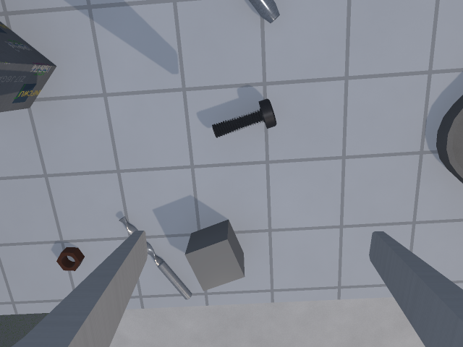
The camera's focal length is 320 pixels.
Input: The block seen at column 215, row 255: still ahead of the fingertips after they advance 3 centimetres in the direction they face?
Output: yep
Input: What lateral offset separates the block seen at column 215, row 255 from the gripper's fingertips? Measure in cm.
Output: About 2.3 centimetres to the left, I think.
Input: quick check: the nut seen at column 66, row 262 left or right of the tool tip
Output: Easy: left.
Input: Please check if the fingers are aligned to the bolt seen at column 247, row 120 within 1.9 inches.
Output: yep
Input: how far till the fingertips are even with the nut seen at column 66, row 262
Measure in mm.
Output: About 102 millimetres, forward only.
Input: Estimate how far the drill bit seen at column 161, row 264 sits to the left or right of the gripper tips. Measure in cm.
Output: 6.7 centimetres to the left or so.
